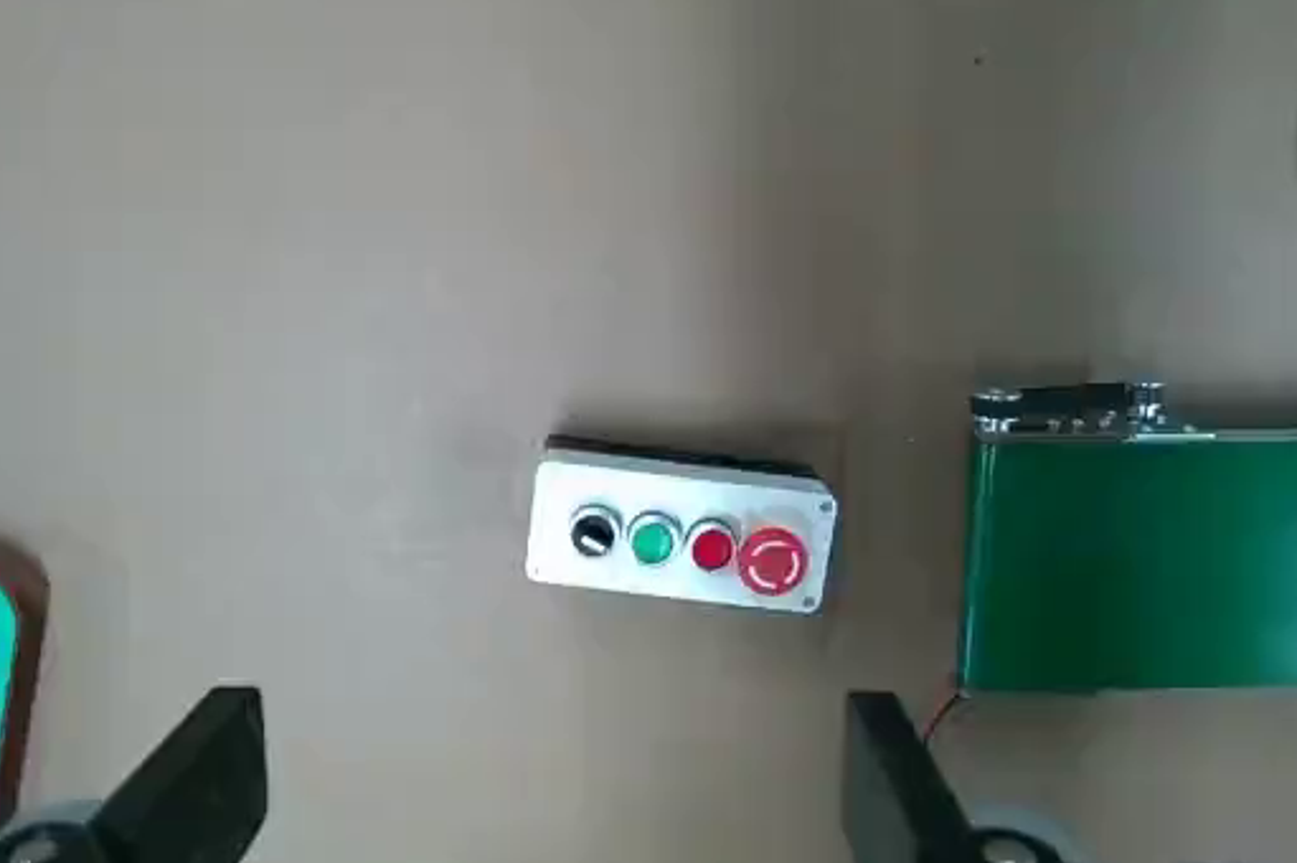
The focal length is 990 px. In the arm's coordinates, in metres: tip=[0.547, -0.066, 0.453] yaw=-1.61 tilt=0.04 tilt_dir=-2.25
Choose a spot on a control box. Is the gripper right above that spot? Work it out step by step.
Control box: at (691, 526)
Going straight down, the gripper lands at: (588, 358)
Offset right in the image ≈ 0.058 m
Offset up in the image ≈ -0.088 m
Image right, in the arm's axes = (cos(yaw), sin(yaw)) = (cos(-1.61), sin(-1.61)) = (-0.039, -0.999)
Image up, in the arm's axes = (-sin(yaw), cos(yaw)) = (0.999, -0.039)
Move = offset right × image right + offset up × image up = 0.058 × (-0.039, -0.999) + (-0.088) × (0.999, -0.039) = (-0.090, -0.055) m
Goal = tip + move = (0.547, -0.066) + (-0.090, -0.055) = (0.457, -0.121) m
Distance to move = √((-0.090)² + (-0.055)²) = 0.105 m
Lined up (within 0.02 m)? 0.105 ≥ 0.02, so no
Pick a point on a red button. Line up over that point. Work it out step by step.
Red button: at (770, 557)
Going straight down, the gripper lands at: (588, 358)
Offset right in the image ≈ 0.100 m
Offset up in the image ≈ -0.100 m
Image right, in the arm's axes = (cos(yaw), sin(yaw)) = (cos(-1.61), sin(-1.61)) = (-0.039, -0.999)
Image up, in the arm's axes = (-sin(yaw), cos(yaw)) = (0.999, -0.039)
Move = offset right × image right + offset up × image up = 0.100 × (-0.039, -0.999) + (-0.100) × (0.999, -0.039) = (-0.104, -0.096) m
Goal = tip + move = (0.547, -0.066) + (-0.104, -0.096) = (0.443, -0.162) m
Distance to move = √((-0.104)² + (-0.096)²) = 0.142 m
Lined up before the move (within 0.02 m)? 0.142 ≥ 0.02, so no
